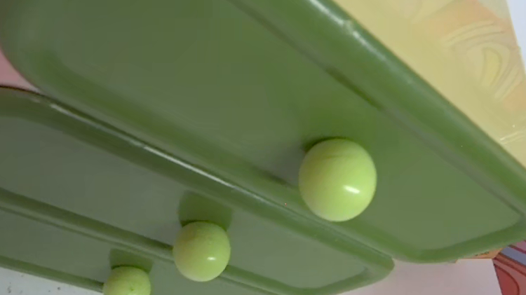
Please work out how wide the round knob located at [336, 179] is.
Answer: 2.4 centimeters
Which lies at a shorter distance from the camera: the drawer located at [51, 249] or the round knob located at [336, 179]?
Answer: The round knob
